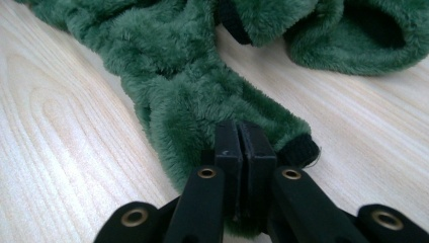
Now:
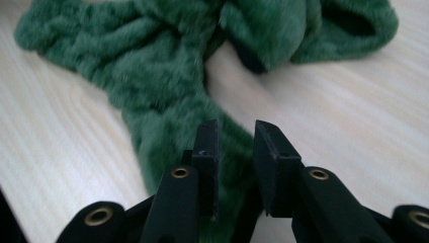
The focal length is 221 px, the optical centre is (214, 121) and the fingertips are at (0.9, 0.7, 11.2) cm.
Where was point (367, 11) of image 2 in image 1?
[400, 10]
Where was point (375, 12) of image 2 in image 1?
[410, 14]
